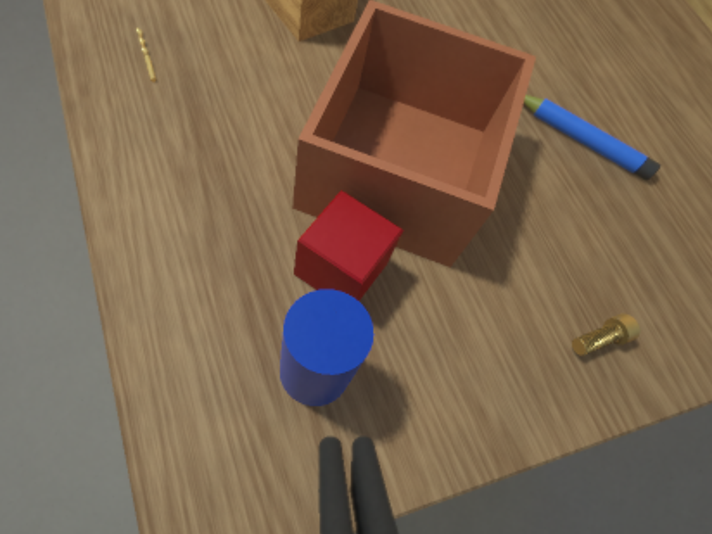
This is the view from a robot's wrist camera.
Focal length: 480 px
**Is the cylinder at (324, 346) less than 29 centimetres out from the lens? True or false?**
True.

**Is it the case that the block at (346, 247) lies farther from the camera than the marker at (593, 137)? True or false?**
False.

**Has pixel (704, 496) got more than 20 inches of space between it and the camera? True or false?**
True.

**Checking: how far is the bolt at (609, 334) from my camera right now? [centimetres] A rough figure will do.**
Approx. 32 centimetres.

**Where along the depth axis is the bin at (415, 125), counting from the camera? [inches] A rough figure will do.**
Approx. 15 inches.

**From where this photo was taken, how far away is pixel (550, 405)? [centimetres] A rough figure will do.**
Approx. 30 centimetres.

